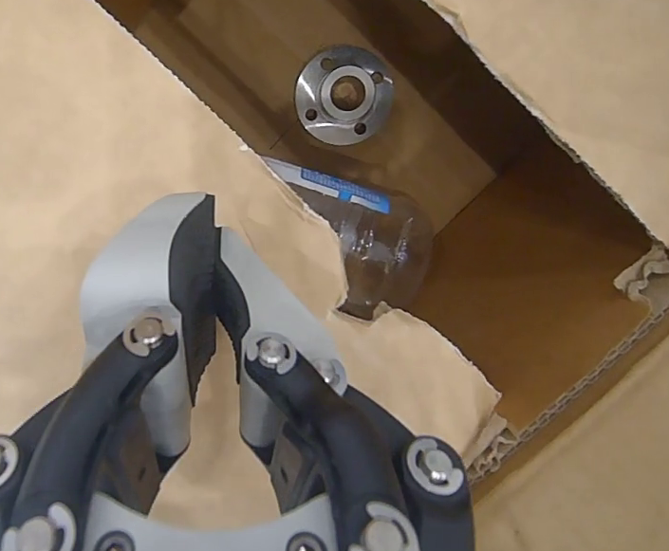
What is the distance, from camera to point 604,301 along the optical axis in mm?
165

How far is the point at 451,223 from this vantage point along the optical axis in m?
0.295

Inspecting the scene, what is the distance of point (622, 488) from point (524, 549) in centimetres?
3.1

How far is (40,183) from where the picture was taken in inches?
4.33

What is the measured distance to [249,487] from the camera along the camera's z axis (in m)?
0.144

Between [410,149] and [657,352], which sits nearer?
[657,352]

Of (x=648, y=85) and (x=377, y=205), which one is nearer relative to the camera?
(x=648, y=85)

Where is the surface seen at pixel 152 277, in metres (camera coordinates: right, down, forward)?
(-0.036, 0.001, 0.086)

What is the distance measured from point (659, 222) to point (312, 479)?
13.4cm

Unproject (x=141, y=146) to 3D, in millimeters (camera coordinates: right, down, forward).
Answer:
(-52, -35, 115)

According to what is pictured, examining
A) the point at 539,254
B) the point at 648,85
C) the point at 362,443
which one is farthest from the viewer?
the point at 539,254

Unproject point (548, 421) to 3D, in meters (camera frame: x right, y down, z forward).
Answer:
(0.061, 0.042, 0.152)

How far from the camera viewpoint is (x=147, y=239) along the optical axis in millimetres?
91

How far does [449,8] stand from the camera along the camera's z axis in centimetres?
13.5

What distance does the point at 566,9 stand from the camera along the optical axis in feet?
0.450

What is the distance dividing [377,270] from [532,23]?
0.459 feet

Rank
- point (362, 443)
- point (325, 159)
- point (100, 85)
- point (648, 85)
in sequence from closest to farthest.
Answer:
point (362, 443), point (100, 85), point (648, 85), point (325, 159)

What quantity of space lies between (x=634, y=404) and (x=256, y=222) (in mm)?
116

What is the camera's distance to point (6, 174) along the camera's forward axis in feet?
0.353

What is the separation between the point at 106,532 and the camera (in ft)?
0.194

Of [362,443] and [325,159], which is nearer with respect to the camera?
[362,443]

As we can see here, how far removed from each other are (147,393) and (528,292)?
0.155 metres

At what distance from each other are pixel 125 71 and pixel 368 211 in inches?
5.94
